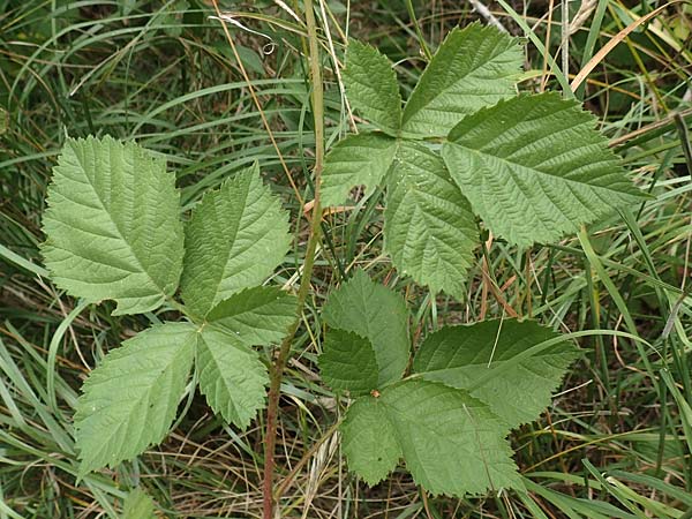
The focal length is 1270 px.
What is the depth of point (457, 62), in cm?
53.6
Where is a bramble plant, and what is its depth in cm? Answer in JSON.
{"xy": [361, 316], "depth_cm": 59.1}
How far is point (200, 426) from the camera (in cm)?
70.9
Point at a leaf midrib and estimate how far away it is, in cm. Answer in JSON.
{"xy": [114, 222], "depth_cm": 56.2}
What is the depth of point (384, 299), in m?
0.594
